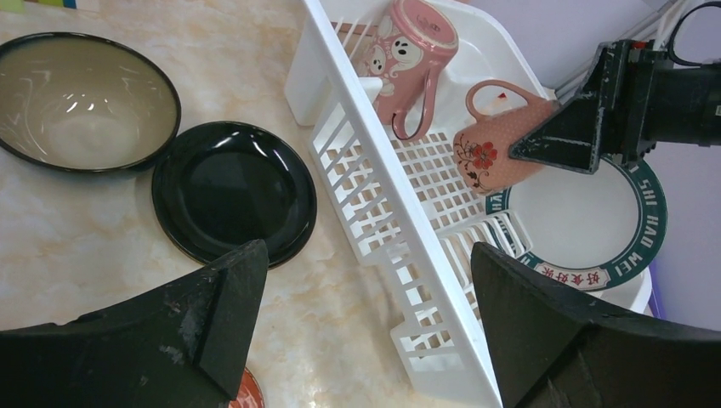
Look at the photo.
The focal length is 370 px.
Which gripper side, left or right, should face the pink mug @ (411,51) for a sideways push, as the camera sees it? right
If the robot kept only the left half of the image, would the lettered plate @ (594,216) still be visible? no
